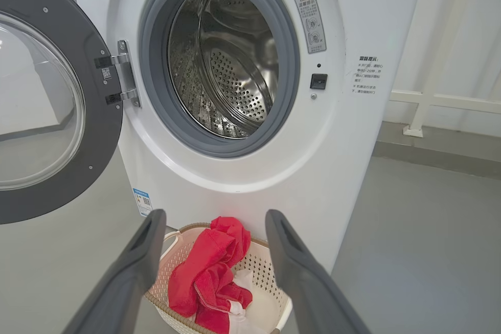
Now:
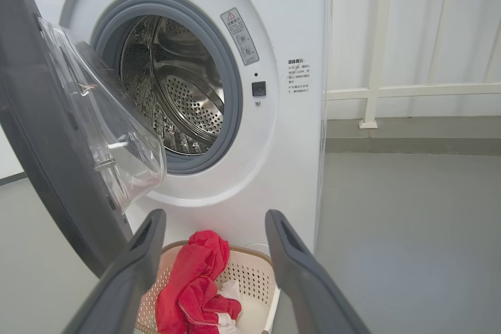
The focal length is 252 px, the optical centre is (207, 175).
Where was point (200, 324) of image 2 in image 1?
[212, 308]
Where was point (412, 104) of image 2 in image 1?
[465, 118]
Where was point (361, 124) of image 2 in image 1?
[405, 130]
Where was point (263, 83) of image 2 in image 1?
[324, 76]
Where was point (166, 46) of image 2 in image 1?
[217, 17]
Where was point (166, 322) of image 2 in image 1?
[178, 300]
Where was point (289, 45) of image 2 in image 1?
[364, 40]
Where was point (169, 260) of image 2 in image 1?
[189, 239]
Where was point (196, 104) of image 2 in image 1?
[238, 82]
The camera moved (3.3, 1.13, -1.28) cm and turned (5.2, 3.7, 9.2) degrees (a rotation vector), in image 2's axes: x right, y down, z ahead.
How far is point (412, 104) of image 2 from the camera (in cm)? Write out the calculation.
Same point in image 1: (465, 118)
Lens distortion: too large to triangulate
Depth ≈ 96.9 cm
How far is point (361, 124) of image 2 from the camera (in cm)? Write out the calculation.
Same point in image 1: (405, 130)
Lens distortion: small
Corrected for the turn = (405, 130) rotated by (-5.2, -3.7, -9.2) degrees = (370, 127)
Parallax in x = 370 − 361 = 9 px, too small to triangulate
Depth ≈ 98.3 cm
